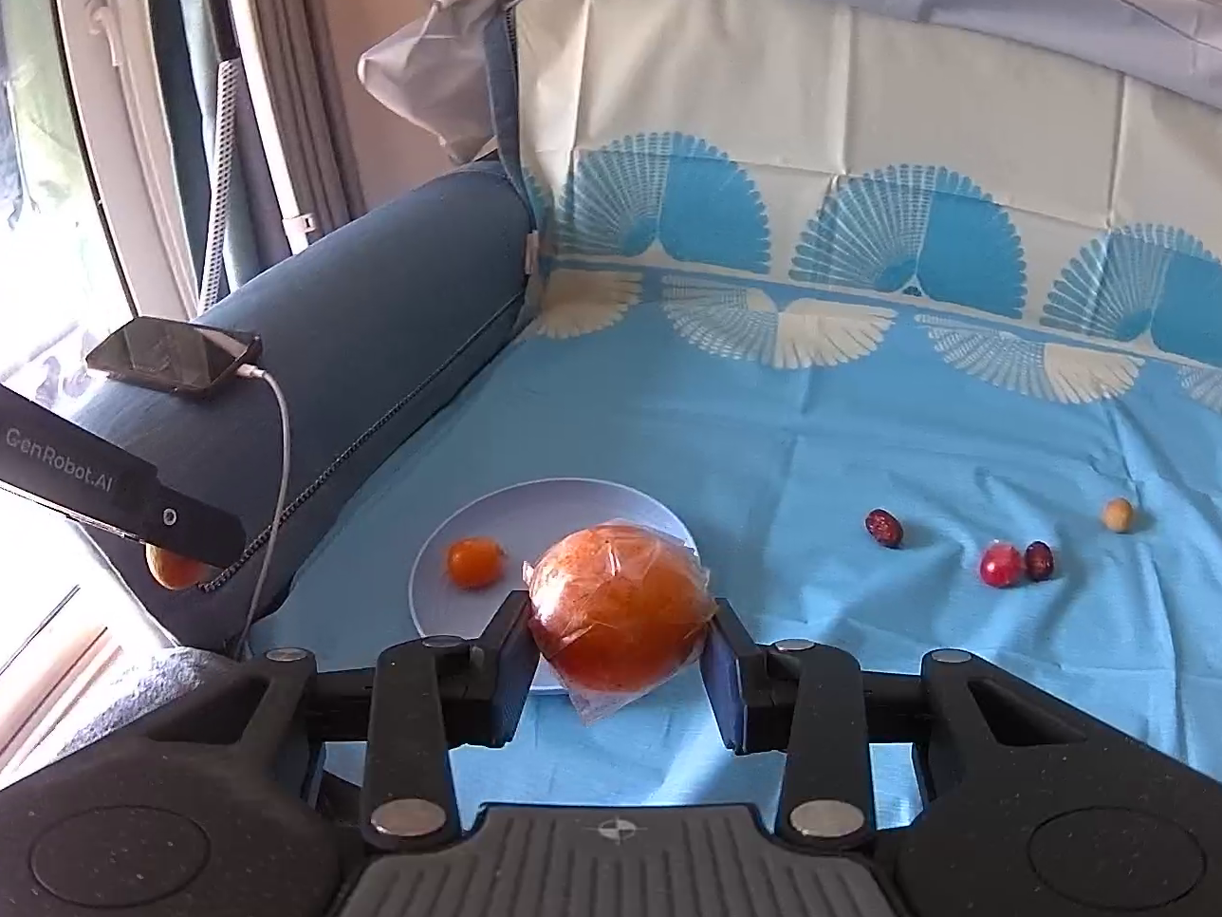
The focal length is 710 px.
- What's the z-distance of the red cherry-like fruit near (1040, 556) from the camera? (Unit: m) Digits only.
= 0.426
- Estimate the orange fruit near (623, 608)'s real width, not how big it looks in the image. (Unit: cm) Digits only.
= 3.2
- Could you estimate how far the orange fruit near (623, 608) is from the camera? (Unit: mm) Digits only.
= 119
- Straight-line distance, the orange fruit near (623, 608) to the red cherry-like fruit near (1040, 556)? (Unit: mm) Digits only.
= 424
